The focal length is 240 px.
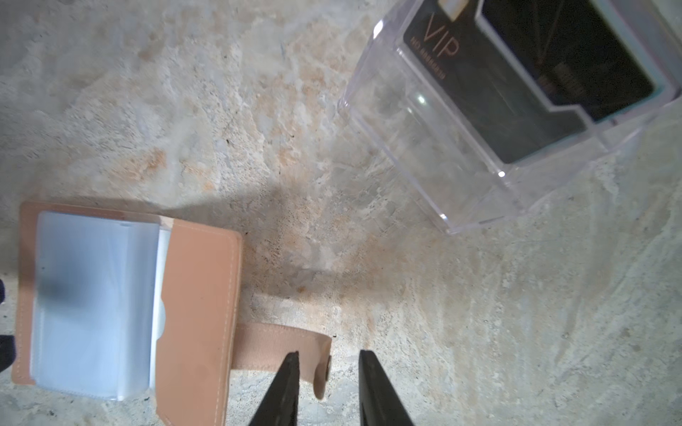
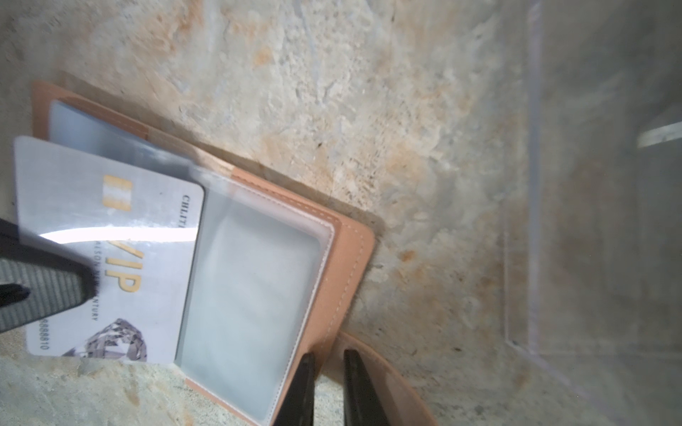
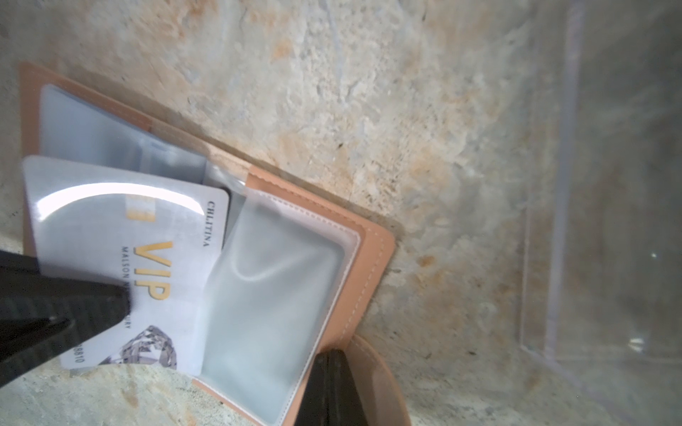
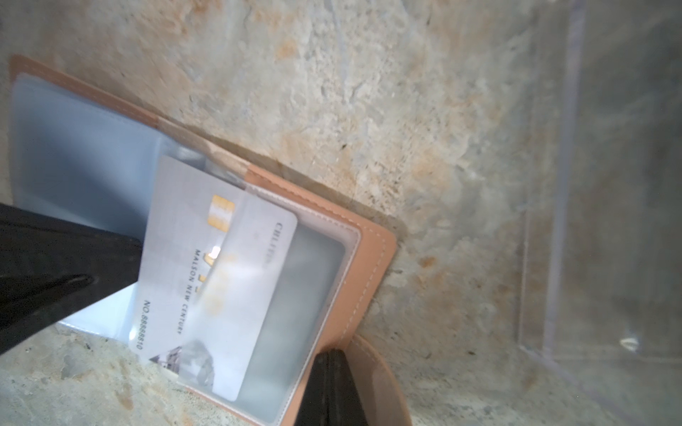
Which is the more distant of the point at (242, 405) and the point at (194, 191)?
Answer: The point at (242, 405).
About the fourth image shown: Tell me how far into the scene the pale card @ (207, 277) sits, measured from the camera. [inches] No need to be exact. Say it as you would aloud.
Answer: Four inches.
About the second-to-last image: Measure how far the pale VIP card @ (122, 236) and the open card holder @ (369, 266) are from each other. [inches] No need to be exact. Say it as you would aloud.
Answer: Four inches.
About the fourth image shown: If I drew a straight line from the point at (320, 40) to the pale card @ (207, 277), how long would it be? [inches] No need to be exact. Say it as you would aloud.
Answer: Four inches.
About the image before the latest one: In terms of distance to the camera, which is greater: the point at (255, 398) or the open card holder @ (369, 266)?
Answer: The point at (255, 398).
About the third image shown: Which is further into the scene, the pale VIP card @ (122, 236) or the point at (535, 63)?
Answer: The pale VIP card @ (122, 236).
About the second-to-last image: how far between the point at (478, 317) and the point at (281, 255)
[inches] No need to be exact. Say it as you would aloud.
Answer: Three inches.
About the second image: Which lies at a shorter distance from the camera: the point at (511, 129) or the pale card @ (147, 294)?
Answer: The point at (511, 129).
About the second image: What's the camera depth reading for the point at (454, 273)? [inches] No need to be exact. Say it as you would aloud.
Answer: Three inches.
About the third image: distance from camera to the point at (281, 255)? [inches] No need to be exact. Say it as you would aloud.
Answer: Four inches.
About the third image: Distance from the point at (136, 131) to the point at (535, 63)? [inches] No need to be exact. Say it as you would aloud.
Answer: Five inches.
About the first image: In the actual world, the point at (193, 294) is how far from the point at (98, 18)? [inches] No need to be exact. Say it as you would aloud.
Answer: Seven inches.
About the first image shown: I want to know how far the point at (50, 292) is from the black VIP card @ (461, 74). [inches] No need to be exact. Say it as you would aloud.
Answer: Ten inches.
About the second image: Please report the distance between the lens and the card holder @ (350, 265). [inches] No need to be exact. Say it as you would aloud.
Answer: Four inches.
